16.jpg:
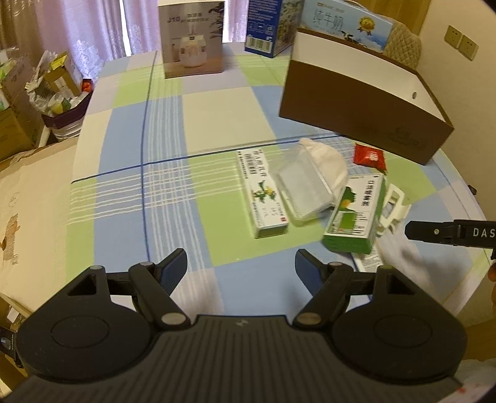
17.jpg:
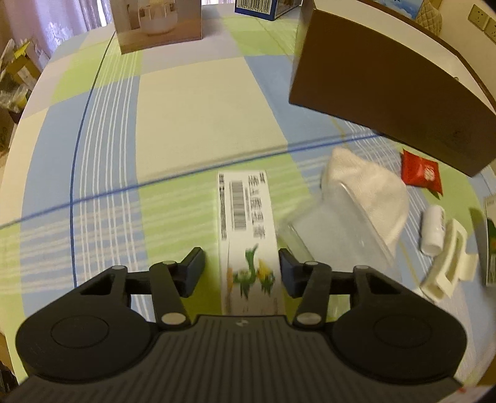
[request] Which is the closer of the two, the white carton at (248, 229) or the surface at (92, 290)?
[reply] surface at (92, 290)
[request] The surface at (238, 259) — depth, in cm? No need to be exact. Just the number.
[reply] 14
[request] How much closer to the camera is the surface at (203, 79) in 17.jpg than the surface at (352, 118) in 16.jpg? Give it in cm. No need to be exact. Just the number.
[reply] 10
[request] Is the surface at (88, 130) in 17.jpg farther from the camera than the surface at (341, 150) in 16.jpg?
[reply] No.
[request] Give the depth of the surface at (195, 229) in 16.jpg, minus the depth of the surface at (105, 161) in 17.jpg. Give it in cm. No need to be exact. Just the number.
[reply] 8
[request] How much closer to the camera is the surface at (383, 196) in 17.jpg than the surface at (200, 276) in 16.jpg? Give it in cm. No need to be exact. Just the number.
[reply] 10
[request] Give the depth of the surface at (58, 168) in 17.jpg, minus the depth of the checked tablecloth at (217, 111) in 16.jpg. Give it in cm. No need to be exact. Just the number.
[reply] -21
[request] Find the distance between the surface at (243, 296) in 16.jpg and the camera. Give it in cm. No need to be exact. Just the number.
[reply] 23
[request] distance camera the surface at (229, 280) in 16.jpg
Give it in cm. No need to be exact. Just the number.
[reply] 24
